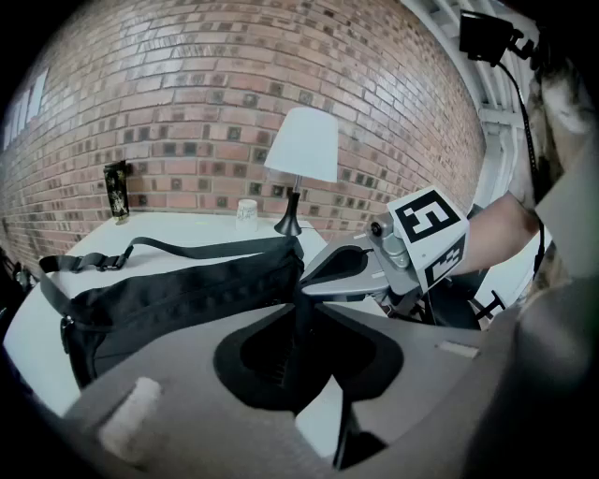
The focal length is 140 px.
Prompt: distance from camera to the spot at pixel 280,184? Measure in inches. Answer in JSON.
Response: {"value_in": 20.1}

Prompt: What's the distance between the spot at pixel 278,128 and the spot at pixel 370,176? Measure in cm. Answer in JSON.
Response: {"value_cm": 45.9}

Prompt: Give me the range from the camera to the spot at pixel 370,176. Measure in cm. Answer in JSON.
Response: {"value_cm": 60.8}

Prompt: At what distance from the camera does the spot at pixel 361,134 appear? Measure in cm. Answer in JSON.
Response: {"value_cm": 49.6}

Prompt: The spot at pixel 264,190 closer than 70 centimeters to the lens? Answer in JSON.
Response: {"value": true}

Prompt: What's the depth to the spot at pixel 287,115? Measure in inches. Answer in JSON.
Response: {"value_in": 12.0}

